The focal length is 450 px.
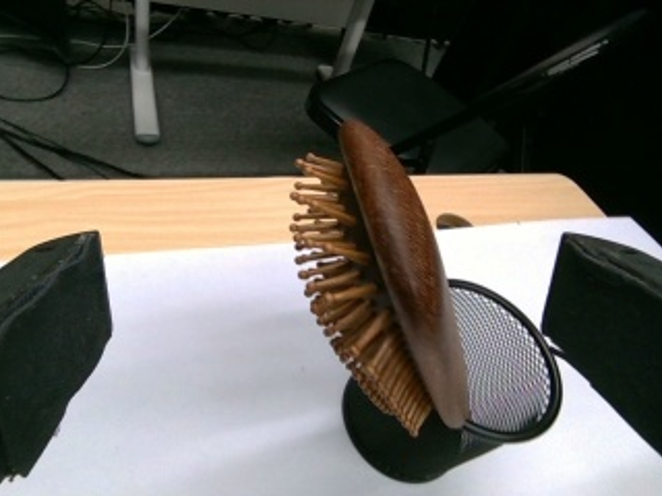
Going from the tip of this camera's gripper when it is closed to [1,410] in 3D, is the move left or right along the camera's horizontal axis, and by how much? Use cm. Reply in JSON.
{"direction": "left", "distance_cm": 4.6}

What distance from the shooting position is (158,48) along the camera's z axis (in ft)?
5.55

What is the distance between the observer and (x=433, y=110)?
1024mm

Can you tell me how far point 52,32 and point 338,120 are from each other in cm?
105.8

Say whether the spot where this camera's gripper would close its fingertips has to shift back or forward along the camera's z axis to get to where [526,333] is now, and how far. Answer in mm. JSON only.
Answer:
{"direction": "forward", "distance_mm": 147}

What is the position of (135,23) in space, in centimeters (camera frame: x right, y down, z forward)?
(-60.6, -69.6, 134.3)

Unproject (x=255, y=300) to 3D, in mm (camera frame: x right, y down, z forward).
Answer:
(-56, 39, 328)

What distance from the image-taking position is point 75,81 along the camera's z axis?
1422mm

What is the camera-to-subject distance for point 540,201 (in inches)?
22.36

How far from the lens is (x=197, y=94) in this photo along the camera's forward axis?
1592 millimetres

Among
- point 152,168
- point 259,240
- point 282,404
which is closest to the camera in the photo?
point 282,404

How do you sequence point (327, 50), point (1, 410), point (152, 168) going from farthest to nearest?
point (327, 50), point (152, 168), point (1, 410)

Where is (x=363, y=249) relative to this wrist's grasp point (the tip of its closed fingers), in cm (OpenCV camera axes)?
(0.7, -0.2, 1.3)

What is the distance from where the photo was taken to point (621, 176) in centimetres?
114.9

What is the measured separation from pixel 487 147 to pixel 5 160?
48.86 inches

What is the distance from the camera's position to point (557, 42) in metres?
1.21

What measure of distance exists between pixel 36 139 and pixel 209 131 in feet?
1.70

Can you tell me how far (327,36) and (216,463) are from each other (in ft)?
7.45

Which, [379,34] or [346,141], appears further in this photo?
[379,34]

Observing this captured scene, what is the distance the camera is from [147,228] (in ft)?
1.18

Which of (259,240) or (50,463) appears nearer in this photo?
(50,463)

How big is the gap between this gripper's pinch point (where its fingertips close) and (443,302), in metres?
0.03

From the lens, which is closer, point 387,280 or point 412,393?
point 387,280

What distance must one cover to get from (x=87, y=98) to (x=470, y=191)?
1349 mm

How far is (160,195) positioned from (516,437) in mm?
323

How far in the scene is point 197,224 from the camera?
379 mm

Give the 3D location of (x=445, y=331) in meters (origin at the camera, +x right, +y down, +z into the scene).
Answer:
(0.029, 0.021, 0.117)
